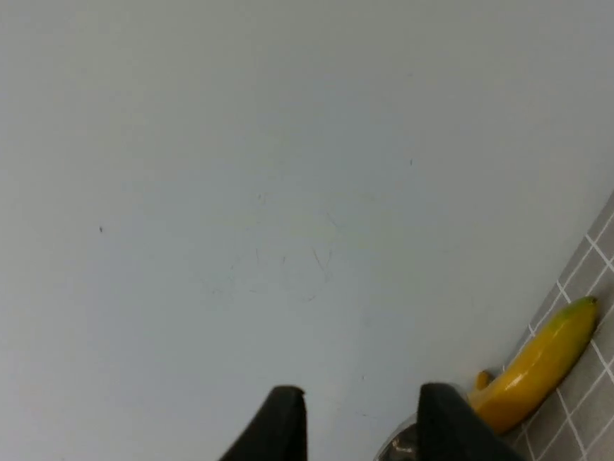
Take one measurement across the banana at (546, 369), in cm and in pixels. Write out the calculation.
True size ≈ 3.8 cm
Opposite edges: (527, 344), (558, 384)
Apparent size = √((558 − 527)² + (384 − 344)²) = 51 px
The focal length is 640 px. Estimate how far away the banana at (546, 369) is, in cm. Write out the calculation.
Depth = focal length × true size ÷ apparent size = 640 × 3.8 ÷ 51 = 47.7 cm
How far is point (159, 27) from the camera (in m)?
0.52
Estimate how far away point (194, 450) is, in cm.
68.2
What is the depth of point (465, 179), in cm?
56.4
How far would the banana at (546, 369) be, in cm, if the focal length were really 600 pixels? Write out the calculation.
Depth = focal length × true size ÷ apparent size = 600 × 3.8 ÷ 51 = 44.7 cm
